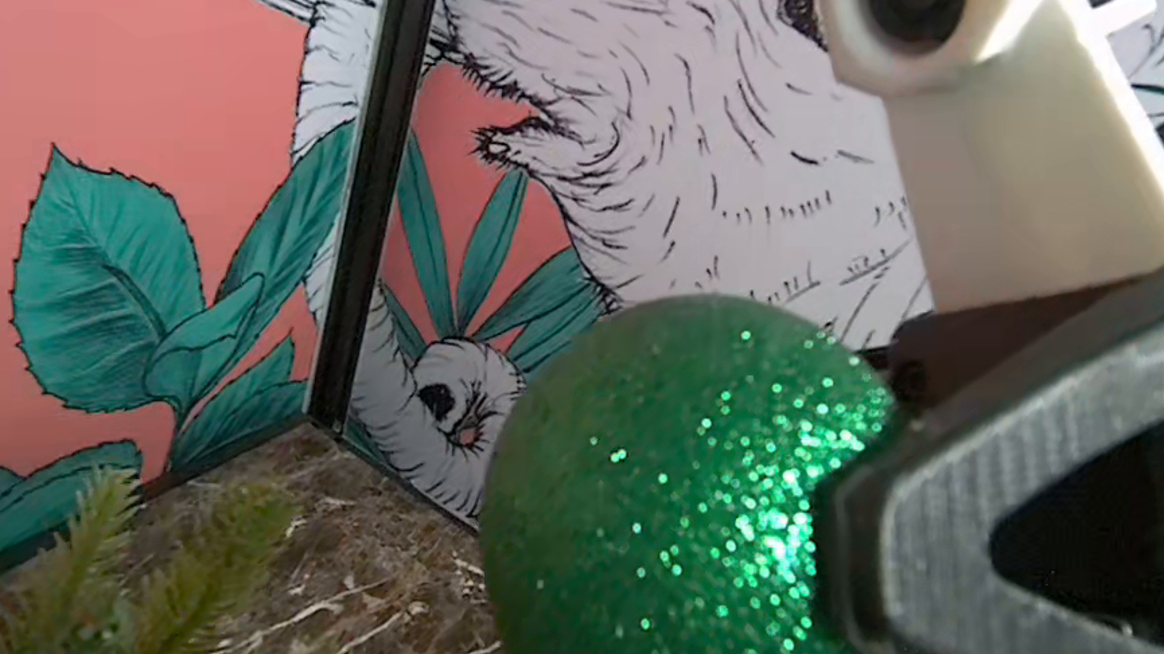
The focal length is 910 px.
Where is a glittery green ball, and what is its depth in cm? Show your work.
Pixel: (682, 428)
Edges: (482, 542), (813, 538)
Span in the image = sqrt((813 - 482)**2 + (542 - 538)**2) = 331 px
Physical span ~ 3.6 cm
Depth = focal length * physical span / span in the image = 910 * 3.6 / 331 = 9.9 cm
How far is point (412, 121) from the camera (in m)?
0.815
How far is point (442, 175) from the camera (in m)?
0.813
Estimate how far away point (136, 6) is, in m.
0.581
